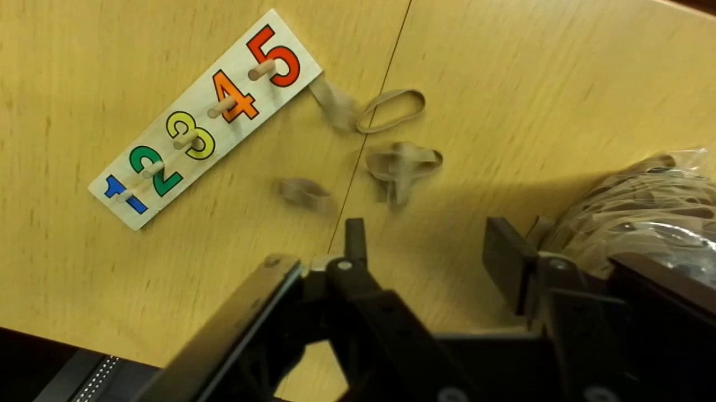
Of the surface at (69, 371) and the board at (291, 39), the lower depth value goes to the board at (291, 39).
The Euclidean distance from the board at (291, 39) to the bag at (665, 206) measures 26.0 cm.
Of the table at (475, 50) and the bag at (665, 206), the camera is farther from the table.
